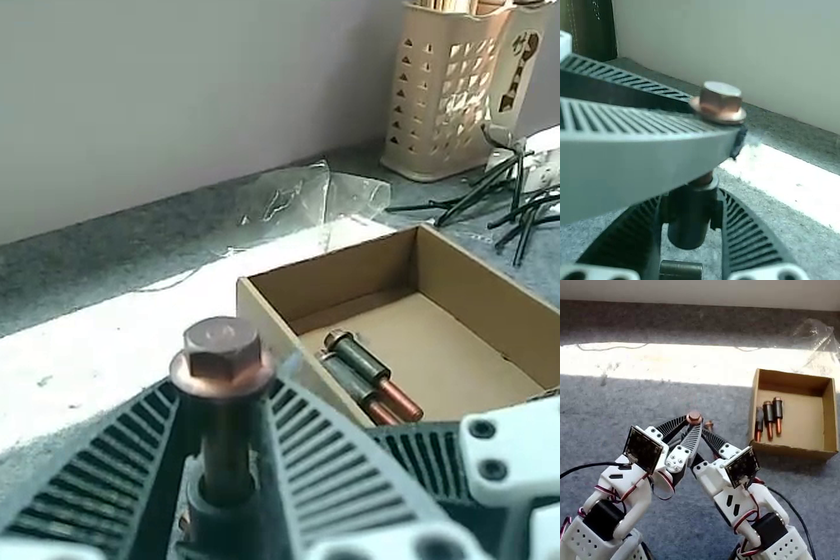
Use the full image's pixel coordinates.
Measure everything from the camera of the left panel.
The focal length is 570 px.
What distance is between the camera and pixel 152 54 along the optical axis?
0.472 meters

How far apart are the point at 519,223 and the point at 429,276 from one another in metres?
0.157

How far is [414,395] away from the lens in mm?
352

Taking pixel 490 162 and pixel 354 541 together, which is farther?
pixel 490 162

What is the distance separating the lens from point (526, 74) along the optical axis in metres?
0.607

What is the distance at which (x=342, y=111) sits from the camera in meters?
0.637

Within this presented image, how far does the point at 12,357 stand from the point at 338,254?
0.225 metres

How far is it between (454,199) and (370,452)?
486mm

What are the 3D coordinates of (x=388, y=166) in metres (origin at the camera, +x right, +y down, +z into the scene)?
(0.115, -0.121, 0.624)

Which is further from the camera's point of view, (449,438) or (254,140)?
(254,140)

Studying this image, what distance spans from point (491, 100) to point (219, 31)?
0.917 feet

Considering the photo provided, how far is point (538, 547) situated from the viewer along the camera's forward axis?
9.7cm

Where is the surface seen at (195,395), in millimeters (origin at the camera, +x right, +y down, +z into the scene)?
(-16, 22, 106)

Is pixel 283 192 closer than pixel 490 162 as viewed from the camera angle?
Yes

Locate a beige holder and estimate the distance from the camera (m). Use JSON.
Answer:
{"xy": [462, 82], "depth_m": 0.552}

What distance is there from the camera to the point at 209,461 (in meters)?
0.117

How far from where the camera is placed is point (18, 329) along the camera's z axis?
1.258 ft

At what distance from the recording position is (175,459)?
4.19 inches
